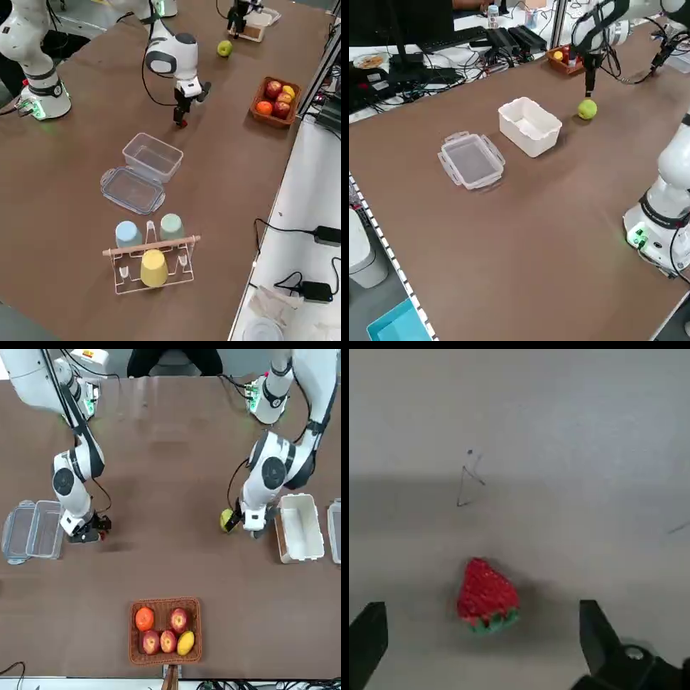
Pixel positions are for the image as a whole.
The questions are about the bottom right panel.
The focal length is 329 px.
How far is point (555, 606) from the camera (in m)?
0.183
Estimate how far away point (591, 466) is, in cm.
17.8
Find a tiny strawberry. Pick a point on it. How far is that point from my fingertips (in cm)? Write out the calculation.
Where the fingertips would meet: pixel (485, 603), depth ≈ 15.6 cm
Tiny strawberry: pixel (486, 596), depth ≈ 16.2 cm
Ahead = object depth - fingertip depth = 16.2 - 15.6 = 0.6 cm
Right of the fingertips ≈ 0.0 cm
Down from the fingertips ≈ -0.1 cm
Total distance = sqrt(ahead^2 + right^2 + down^2) = sqrt(0.6^2 + 0.0^2 + (-0.1)^2) = 0.6 cm
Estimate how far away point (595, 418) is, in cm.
17.7
